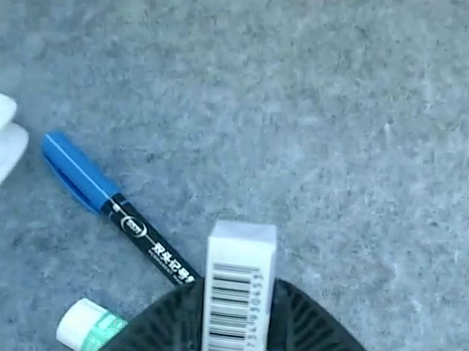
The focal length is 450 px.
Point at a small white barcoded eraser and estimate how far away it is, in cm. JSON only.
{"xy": [232, 318], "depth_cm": 11.7}
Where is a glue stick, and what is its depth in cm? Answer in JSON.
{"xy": [91, 326], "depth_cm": 18.5}
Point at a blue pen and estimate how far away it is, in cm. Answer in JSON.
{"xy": [115, 218], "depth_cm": 19.0}
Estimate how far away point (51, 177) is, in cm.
20.2
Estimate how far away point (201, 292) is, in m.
0.12
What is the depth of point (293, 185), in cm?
18.9
